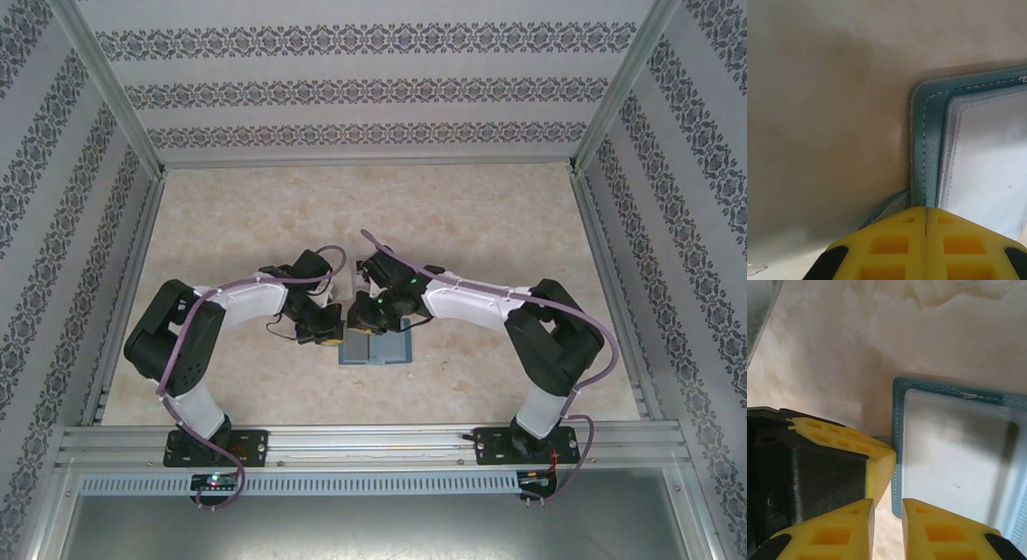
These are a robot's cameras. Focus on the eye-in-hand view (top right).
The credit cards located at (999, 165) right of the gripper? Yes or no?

Yes.

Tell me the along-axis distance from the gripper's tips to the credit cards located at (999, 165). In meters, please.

0.013 meters.

